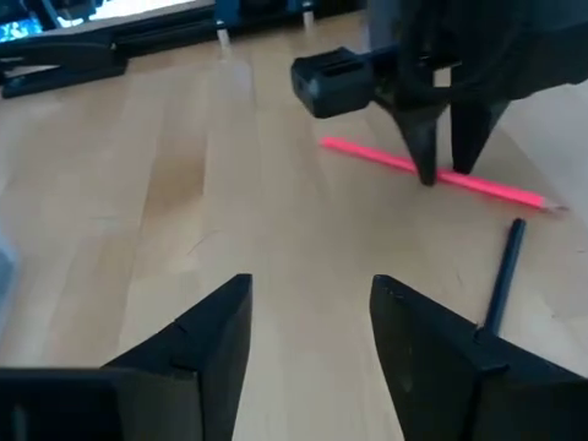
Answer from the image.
the pink pencil at [522, 196] left/right of gripper: Right.
estimated depth of the pink pencil at [522, 196]: 253 mm.
